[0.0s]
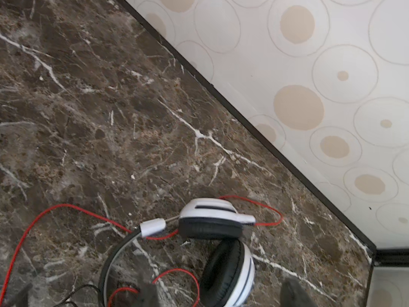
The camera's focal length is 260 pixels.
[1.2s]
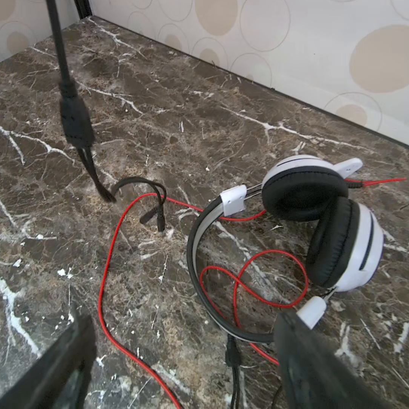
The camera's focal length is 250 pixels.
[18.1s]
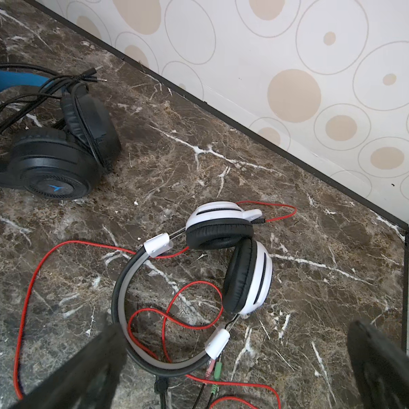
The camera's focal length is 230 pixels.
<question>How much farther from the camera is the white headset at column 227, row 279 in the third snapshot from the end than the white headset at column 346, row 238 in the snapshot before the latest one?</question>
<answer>3.6 inches</answer>
